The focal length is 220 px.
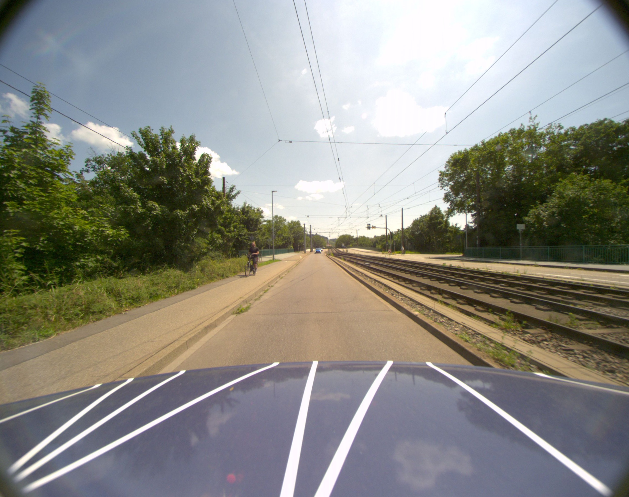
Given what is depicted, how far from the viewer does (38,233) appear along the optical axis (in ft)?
14.9

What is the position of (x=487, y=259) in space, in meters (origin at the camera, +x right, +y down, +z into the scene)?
(17.09, 0.86, 21.94)

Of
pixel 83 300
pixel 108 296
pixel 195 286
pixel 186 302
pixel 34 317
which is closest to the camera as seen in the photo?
pixel 34 317

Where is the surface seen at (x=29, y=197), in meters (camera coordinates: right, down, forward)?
(-5.72, -1.07, 4.41)

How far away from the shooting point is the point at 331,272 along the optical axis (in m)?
14.1

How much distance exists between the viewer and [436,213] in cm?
5440

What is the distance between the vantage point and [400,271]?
13.3 metres

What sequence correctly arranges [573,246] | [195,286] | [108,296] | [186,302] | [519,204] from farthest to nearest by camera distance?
[519,204], [573,246], [195,286], [186,302], [108,296]

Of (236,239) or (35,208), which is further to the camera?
(236,239)

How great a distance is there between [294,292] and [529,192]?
31.7m

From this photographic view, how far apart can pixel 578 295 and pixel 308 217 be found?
39840mm

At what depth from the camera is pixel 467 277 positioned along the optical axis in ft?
33.7

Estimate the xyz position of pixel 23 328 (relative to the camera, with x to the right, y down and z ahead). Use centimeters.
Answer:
(-470, 125, 355)

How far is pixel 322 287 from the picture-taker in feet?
31.5

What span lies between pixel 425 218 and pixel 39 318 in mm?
63104

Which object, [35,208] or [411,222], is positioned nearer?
[35,208]

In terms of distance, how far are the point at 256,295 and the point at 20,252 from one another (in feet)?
17.3

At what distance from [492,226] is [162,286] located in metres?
32.8

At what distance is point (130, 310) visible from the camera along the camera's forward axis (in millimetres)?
5339

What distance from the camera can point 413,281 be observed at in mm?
8736

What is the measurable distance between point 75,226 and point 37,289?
4.70 feet

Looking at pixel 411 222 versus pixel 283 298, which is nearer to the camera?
pixel 283 298

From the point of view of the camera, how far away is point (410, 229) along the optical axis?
64770 mm
